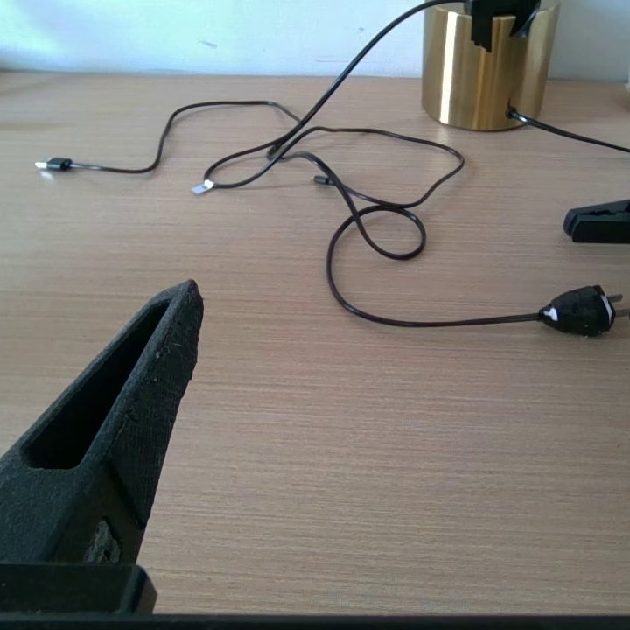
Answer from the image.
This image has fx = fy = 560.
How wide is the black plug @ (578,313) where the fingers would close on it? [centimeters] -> Maybe 4.0 centimeters.
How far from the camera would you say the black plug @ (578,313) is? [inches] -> I'd estimate 13.6 inches.
